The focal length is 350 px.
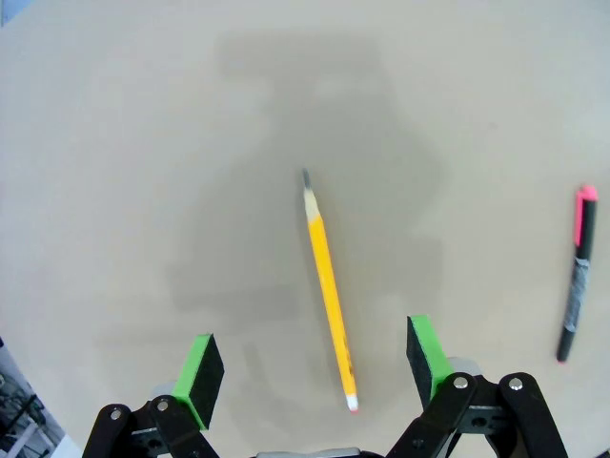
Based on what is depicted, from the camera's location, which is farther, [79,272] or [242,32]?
[79,272]

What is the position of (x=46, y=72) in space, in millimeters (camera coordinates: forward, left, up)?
(153, 162, 102)

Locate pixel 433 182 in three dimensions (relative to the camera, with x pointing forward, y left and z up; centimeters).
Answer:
(17.1, -6.6, 2.8)

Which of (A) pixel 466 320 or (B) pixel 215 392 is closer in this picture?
(B) pixel 215 392

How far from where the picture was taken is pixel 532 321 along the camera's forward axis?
19.8 cm

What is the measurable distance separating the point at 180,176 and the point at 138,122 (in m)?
0.039

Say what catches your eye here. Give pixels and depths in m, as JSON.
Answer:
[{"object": "black pen", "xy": [576, 277], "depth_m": 0.181}, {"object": "yellow pencil", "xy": [329, 301], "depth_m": 0.185}]

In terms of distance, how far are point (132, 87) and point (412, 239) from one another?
174 mm

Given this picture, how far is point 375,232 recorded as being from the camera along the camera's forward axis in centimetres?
18.1

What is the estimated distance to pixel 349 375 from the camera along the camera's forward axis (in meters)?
0.202

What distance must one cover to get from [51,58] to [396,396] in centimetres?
31.8

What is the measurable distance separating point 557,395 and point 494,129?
0.238 m

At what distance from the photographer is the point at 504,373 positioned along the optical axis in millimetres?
212

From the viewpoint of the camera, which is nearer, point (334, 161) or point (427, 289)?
point (334, 161)

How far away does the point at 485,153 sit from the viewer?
0.165 meters

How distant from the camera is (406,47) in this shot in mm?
150

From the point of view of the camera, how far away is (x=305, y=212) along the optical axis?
178mm

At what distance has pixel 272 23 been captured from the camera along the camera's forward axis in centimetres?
14.8
